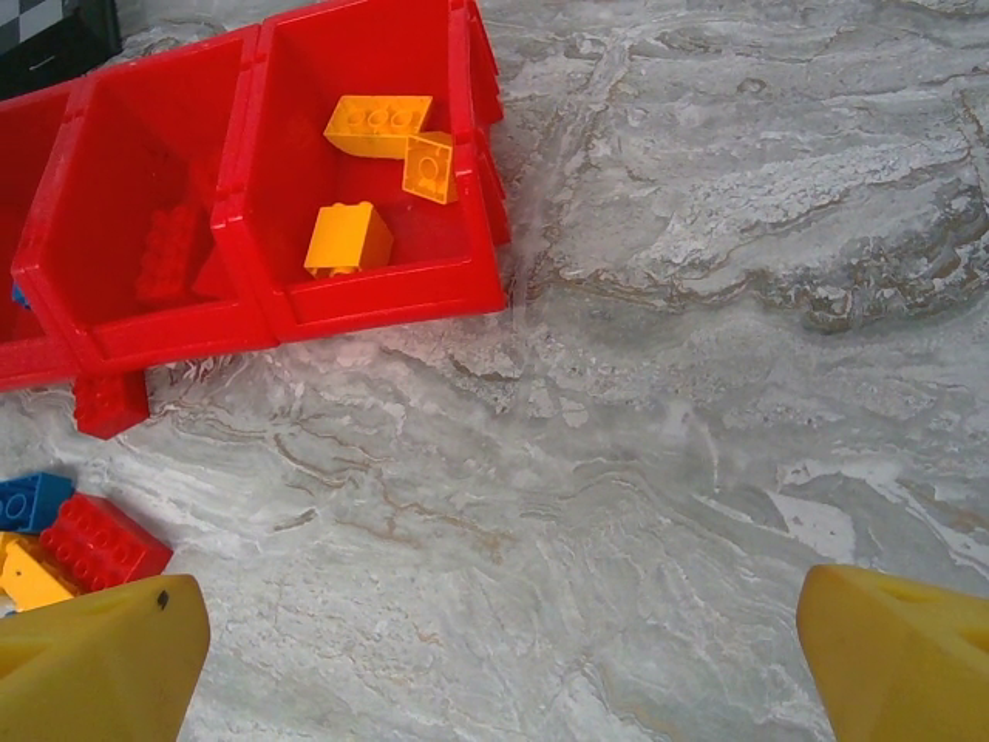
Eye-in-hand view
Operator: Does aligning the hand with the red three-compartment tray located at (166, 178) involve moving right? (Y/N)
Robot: N
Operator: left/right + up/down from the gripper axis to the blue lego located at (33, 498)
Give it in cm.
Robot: Left: 25.1 cm, down: 12.8 cm
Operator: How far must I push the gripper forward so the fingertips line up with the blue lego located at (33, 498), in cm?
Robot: About 19.4 cm
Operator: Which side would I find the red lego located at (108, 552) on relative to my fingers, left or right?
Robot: Left
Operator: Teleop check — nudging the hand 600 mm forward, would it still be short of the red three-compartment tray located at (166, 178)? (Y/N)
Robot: N
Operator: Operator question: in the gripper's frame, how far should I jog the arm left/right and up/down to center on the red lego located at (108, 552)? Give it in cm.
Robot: Left: 19.5 cm, down: 13.8 cm
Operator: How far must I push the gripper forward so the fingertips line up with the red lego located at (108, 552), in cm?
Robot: About 16.3 cm
